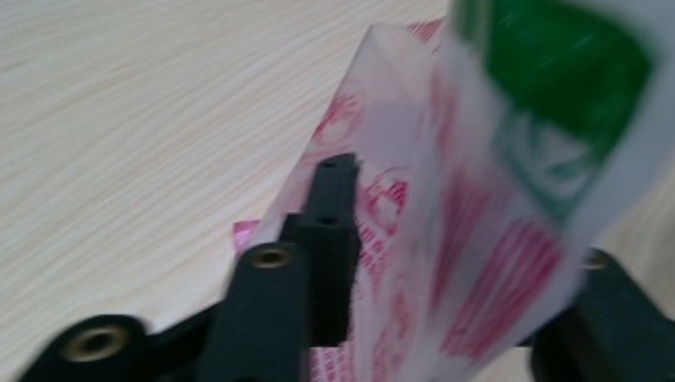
<question>Estimate how far pixel (190, 327) lies from pixel (39, 280) in the physical scene.
A) 21 centimetres
B) 11 centimetres</question>
<answer>A</answer>
<question>I'd like the distance from the camera to pixel (190, 327).
A) 36 centimetres
B) 12 centimetres
C) 21 centimetres
D) 7 centimetres</question>
<answer>D</answer>
<question>Please tell me the depth of pixel (66, 66) as seen from the camera.
A) 22 centimetres
B) 14 centimetres
C) 55 centimetres
D) 35 centimetres</question>
<answer>D</answer>
<question>How far off is pixel (102, 229) from whoever took this picture?
A) 14 centimetres
B) 25 centimetres</question>
<answer>B</answer>
<question>what depth is pixel (274, 70) at
A) 4 centimetres
B) 9 centimetres
C) 17 centimetres
D) 35 centimetres</question>
<answer>D</answer>
